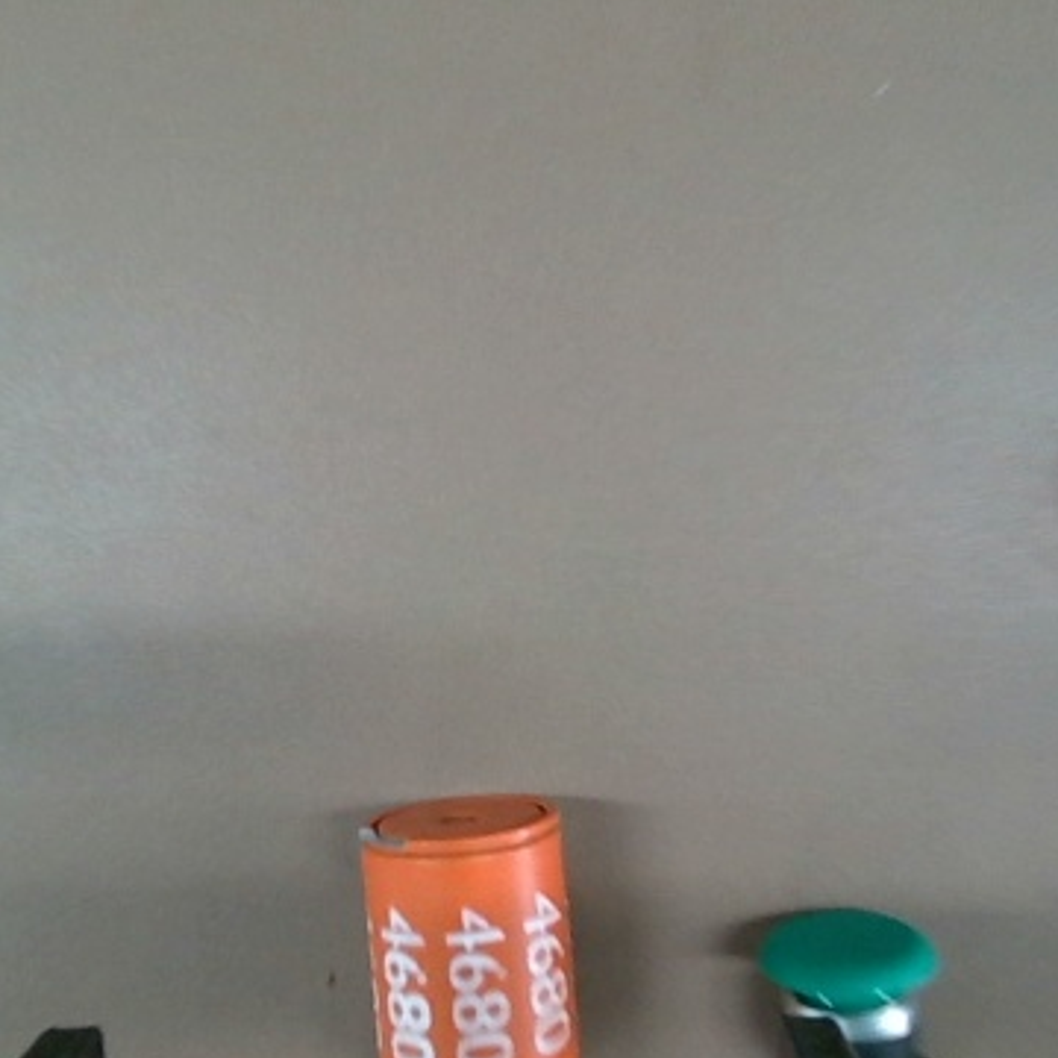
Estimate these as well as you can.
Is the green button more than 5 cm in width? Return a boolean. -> false
